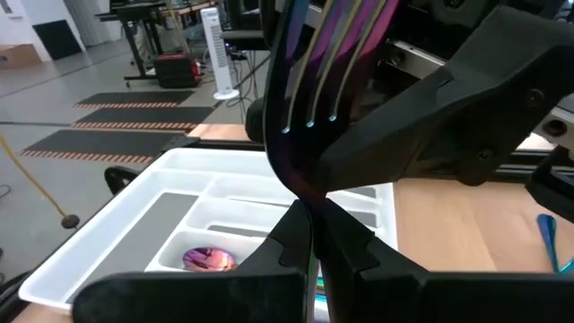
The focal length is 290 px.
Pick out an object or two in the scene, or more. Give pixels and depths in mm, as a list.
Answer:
- iridescent fork (314, 82): 81 mm

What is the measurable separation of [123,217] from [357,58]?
45.7 centimetres

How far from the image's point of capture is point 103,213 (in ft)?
1.348

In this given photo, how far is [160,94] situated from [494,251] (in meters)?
3.693

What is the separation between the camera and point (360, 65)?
0.279ft

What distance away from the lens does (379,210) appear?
38.8 cm

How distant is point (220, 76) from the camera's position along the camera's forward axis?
3.160 metres

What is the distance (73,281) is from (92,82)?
4660mm

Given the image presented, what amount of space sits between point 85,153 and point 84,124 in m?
0.690

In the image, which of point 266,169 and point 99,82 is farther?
point 99,82

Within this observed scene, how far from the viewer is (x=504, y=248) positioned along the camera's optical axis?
0.350 metres

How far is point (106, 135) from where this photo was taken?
8.684 feet

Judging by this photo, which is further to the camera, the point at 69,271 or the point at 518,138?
the point at 69,271

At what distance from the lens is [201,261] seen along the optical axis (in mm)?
340

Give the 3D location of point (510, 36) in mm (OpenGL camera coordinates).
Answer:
(67, 38, -86)

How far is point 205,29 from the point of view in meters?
2.927

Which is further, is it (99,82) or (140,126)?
(99,82)

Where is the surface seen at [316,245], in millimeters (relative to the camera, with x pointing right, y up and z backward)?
(9, -26, -93)
